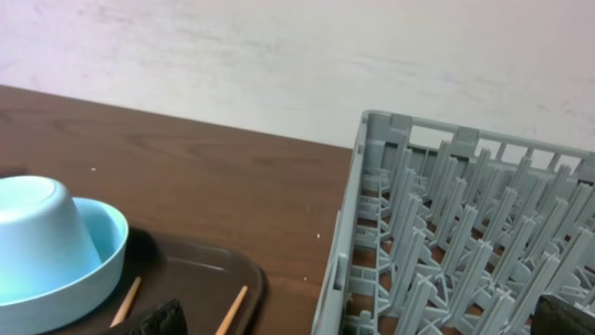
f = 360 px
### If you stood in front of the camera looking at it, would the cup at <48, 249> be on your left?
no

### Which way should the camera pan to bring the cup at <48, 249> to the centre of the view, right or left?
left

